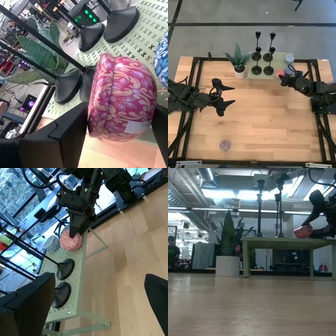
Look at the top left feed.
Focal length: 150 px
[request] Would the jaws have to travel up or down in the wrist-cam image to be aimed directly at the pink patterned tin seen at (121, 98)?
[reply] up
